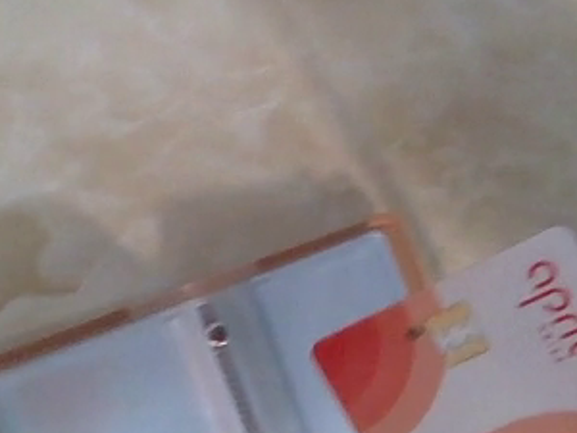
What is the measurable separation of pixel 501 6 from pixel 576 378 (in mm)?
216

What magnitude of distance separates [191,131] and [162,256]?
42mm

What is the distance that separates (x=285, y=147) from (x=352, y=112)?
0.033 m

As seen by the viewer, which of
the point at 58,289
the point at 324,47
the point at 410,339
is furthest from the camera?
the point at 324,47

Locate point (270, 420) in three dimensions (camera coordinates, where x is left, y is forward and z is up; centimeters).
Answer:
(0.5, 21.4, -5.8)

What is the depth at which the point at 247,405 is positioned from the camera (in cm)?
21.2

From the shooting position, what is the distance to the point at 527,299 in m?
0.147

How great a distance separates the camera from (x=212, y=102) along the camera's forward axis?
241 mm

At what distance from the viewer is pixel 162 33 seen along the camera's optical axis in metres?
0.239

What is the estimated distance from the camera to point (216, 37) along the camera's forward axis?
24.9cm

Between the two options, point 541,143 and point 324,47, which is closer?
point 324,47

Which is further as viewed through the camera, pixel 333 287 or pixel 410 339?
pixel 333 287

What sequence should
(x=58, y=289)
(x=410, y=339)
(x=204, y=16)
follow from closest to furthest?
(x=410, y=339), (x=58, y=289), (x=204, y=16)

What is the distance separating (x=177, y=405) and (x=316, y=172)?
0.308 feet

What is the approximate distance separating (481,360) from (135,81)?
13.5 centimetres

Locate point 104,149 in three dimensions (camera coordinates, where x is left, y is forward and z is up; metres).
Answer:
(0.054, 0.219, 0.020)

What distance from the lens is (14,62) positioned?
21.1 cm

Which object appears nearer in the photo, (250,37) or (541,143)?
(250,37)

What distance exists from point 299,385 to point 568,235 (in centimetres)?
10.1

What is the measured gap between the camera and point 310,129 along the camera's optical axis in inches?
10.17

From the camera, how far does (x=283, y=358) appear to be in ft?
0.725

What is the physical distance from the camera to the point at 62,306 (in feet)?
0.656

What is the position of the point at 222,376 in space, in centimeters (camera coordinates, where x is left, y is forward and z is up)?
(1.9, 20.9, -4.4)
